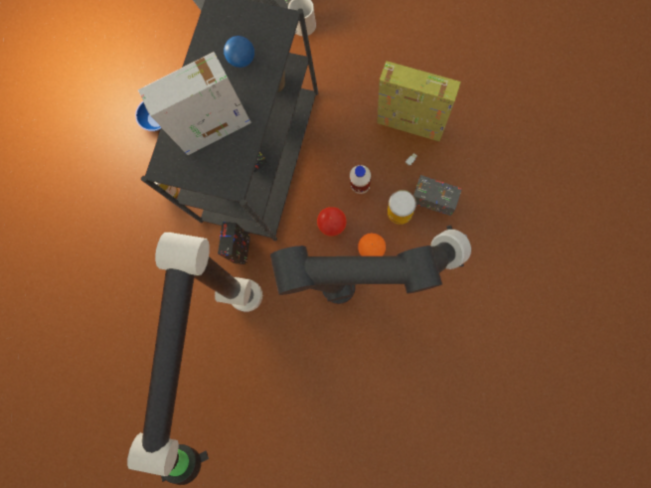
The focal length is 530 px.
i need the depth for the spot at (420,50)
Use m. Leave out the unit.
1.63
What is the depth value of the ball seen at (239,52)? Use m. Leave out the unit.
1.14
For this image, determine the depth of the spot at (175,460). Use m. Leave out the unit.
1.11
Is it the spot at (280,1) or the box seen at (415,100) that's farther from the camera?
spot at (280,1)
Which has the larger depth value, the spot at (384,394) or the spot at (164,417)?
spot at (384,394)
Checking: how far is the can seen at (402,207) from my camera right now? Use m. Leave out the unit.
1.44
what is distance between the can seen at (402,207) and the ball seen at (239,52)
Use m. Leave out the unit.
0.58
